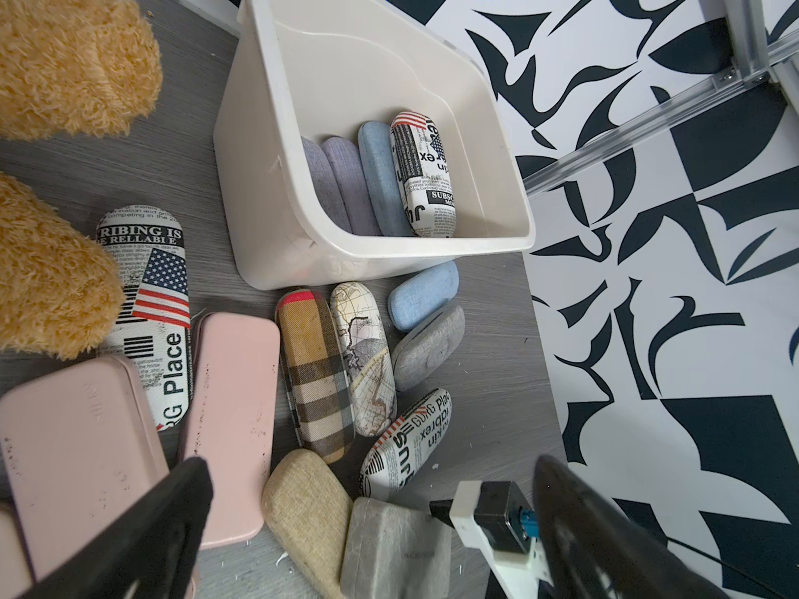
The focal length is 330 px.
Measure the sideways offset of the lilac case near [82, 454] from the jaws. 16.7 cm to the left
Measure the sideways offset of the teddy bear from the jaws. 17.5 cm to the left
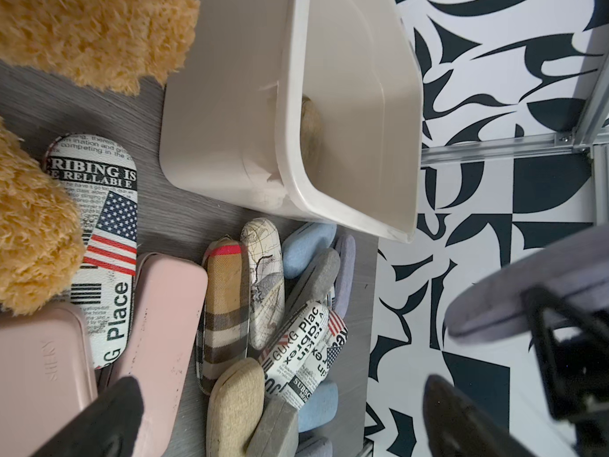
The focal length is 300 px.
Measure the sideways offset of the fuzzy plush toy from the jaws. 7.3 cm to the left
